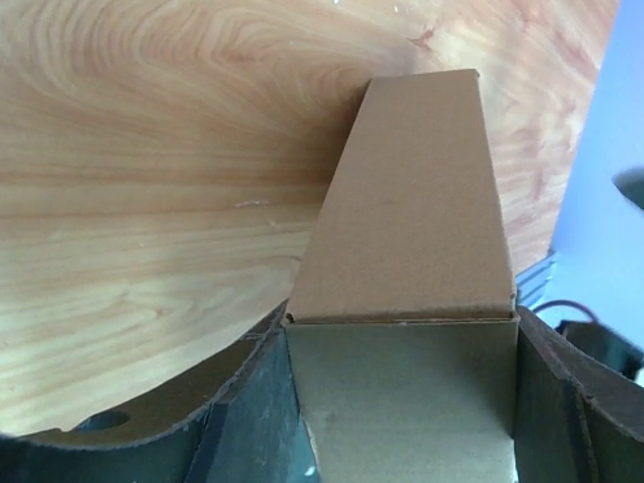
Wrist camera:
How far off is point [125, 255] from whoever took this picture in m? Reply in plain English.
Point [125, 255] has a depth from the camera of 0.188 m.

What's the camera's distance to point [259, 22] in m? Reply in plain English.
From where the picture was taken, point [259, 22] is about 0.201 m away.

Need depth of point [136, 243] from the camera. (Unit: m) Reply in plain English.
Along the camera's viewing axis, point [136, 243] is 0.191 m out.

How distant is point [272, 101] from point [404, 27] in m? Reply in plain English.
A string stretched from point [404, 27] to point [272, 101] would measure 0.099 m.

